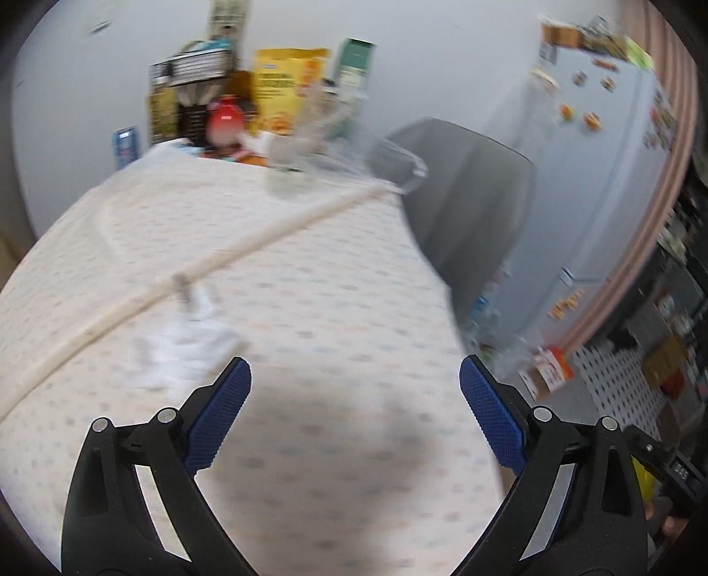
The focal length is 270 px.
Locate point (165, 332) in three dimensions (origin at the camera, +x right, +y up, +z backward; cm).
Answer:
(-17.0, -4.4, -20.1)

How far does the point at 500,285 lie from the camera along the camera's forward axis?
1.106 meters

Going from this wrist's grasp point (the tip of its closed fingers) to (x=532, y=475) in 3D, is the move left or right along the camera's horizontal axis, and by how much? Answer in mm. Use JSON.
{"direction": "right", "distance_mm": 42}

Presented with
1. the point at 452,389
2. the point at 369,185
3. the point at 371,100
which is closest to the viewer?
the point at 452,389

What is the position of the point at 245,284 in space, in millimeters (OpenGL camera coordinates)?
(-111, 0, -265)

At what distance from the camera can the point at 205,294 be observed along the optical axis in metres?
0.243

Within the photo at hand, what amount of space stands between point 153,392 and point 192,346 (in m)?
0.062

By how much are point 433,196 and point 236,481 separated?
2.393 feet

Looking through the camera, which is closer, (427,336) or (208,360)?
(208,360)

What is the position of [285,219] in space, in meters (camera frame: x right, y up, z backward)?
(-0.089, 0.084, -0.340)

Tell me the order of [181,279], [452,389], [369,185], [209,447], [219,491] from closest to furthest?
[209,447] < [219,491] < [452,389] < [181,279] < [369,185]

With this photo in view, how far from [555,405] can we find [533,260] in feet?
2.476

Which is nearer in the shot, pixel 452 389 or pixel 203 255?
pixel 452 389

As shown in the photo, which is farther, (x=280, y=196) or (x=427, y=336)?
(x=280, y=196)

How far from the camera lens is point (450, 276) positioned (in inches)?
25.69

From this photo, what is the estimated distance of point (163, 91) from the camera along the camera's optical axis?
44.6 centimetres

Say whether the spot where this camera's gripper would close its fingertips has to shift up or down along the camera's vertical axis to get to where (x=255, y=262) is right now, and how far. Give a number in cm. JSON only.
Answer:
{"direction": "up", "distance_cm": 5.8}

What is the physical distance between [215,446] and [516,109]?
4.196 feet

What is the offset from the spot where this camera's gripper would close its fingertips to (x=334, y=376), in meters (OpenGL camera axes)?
(-0.015, -0.039, -0.079)

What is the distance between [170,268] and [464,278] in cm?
57.5

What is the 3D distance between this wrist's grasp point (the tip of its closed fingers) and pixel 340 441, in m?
0.087

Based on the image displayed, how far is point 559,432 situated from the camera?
52 millimetres

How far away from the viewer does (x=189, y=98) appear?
55.1 centimetres

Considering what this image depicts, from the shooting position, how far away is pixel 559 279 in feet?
2.605

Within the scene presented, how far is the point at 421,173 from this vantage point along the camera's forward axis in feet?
1.298

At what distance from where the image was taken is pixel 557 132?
2.243ft

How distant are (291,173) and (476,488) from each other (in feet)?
1.715
